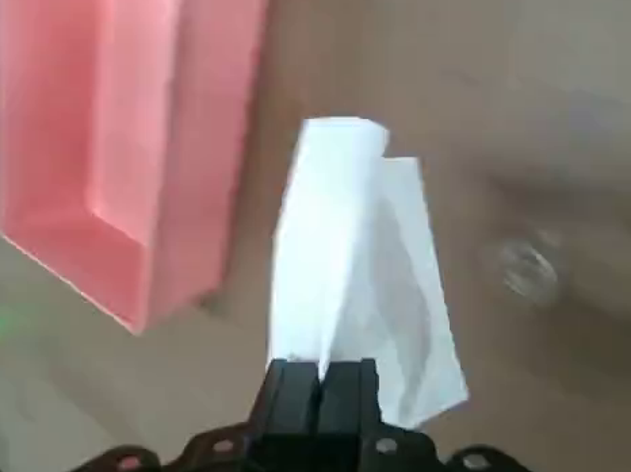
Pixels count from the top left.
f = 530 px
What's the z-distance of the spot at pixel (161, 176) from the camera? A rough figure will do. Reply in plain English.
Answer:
0.41 metres.
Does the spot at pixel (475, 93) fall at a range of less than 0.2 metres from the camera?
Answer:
no
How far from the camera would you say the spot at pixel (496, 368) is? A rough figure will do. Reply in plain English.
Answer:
0.38 metres, roughly.
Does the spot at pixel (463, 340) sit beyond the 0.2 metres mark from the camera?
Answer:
yes
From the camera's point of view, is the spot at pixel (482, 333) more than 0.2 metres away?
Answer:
yes
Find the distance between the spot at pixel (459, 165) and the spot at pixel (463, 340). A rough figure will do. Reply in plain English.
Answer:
Around 0.13 metres.
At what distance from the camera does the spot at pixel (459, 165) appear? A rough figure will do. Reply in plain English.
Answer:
The depth is 0.37 metres.
